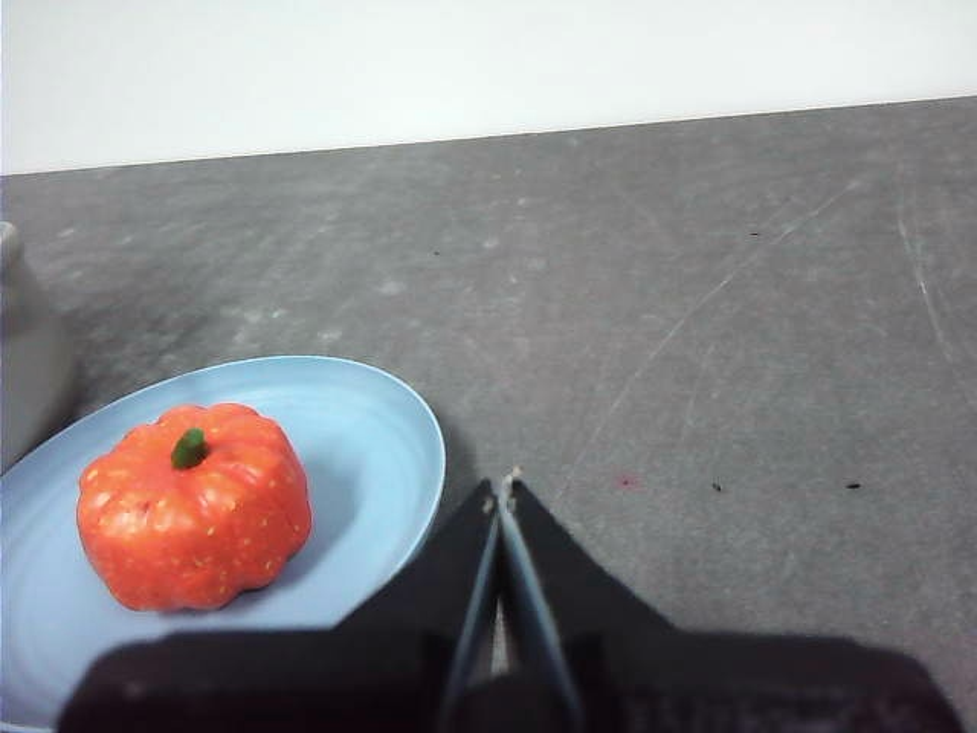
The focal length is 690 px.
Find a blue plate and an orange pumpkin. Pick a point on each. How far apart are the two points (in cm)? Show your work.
Blue plate: pixel (368, 442), depth ~ 33.1 cm
Orange pumpkin: pixel (194, 512), depth ~ 23.6 cm
Difference across the image ~ 4.3 cm
Depth difference = 33.1 - 23.6 = 9.5 cm
Straight-line distance = sqrt(difference across the image**2 + depth difference**2) = sqrt(4.3**2 + 9.5**2) = 10.4 cm
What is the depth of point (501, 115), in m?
0.741
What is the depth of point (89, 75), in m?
0.763
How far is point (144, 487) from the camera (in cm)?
24.0
